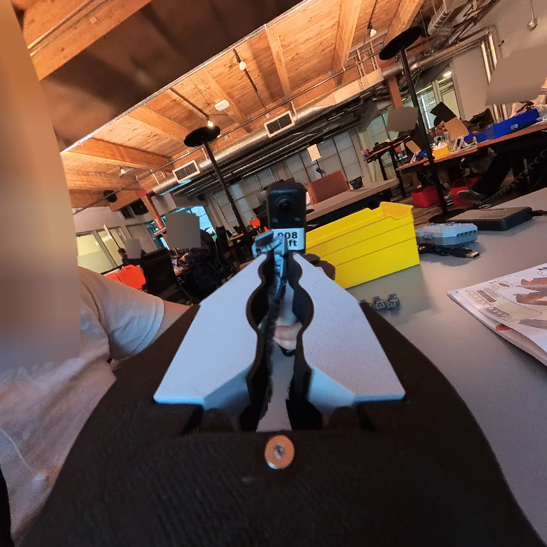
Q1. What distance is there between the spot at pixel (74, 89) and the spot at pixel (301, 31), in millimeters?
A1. approximately 3480 mm

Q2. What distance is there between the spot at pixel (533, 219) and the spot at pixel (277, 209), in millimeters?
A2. approximately 448 mm

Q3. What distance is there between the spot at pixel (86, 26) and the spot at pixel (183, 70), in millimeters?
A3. approximately 882 mm

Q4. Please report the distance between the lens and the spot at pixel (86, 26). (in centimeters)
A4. approximately 244 cm

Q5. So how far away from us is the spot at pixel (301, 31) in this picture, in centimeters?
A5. approximately 414 cm

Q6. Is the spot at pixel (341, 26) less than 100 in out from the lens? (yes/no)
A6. no

